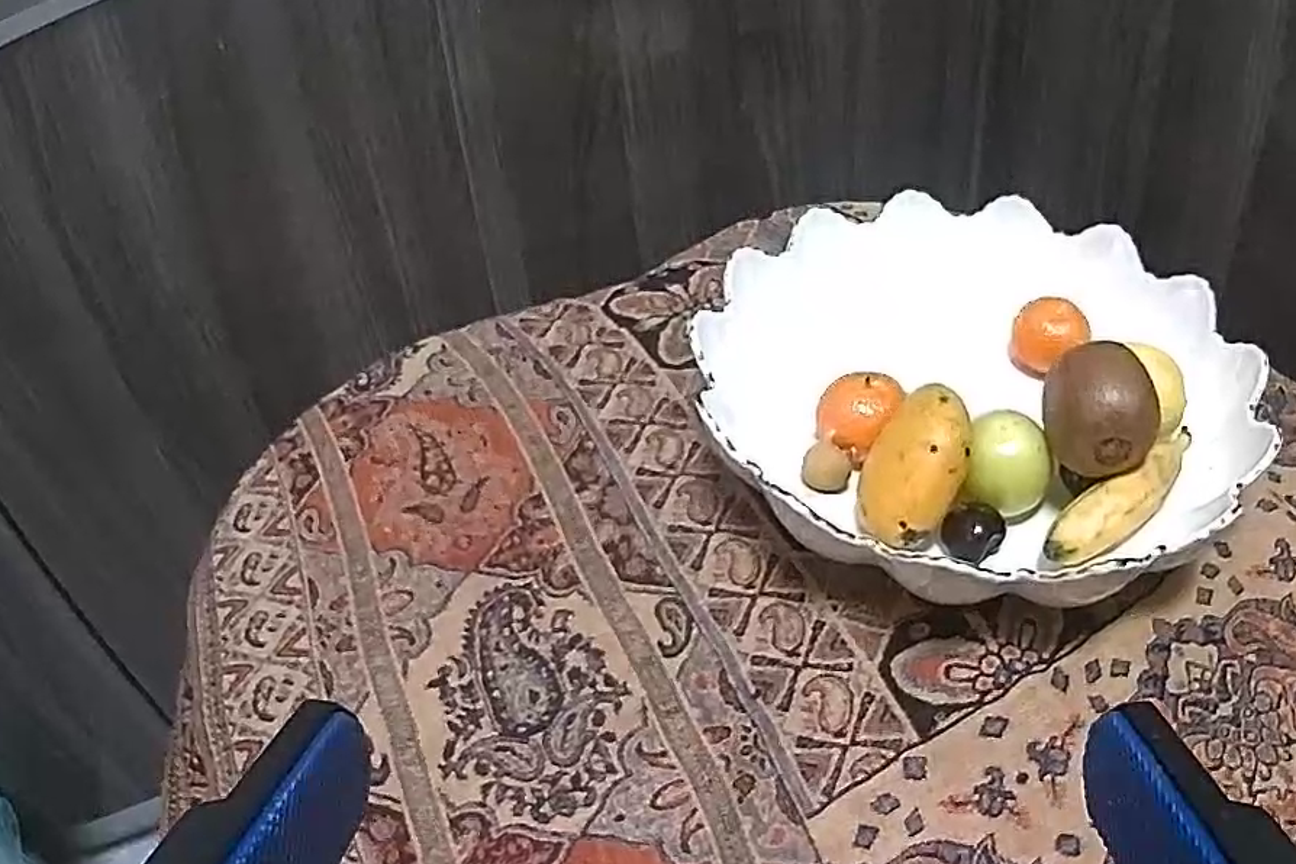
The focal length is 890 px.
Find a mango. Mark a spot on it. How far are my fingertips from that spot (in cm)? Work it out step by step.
Where the fingertips would meet: at (725, 688), depth: about 13.1 cm
Mango: at (912, 463), depth: about 36.7 cm
Forward = object depth - fingertip depth = 36.7 - 13.1 = 23.6 cm
Right of the fingertips: about 7.7 cm
Down from the fingertips: about -3.2 cm
Straight-line distance = sqrt(forward^2 + right^2 + down^2) = sqrt(23.6^2 + 7.7^2 + (-3.2)^2) = 25.0 cm
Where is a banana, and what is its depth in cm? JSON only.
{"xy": [1116, 499], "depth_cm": 36.2}
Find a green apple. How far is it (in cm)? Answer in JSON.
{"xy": [1006, 463], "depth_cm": 38.0}
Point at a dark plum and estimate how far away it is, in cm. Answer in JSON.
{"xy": [972, 534], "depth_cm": 37.3}
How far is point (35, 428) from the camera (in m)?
0.458
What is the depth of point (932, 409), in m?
0.376
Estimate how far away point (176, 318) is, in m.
0.480
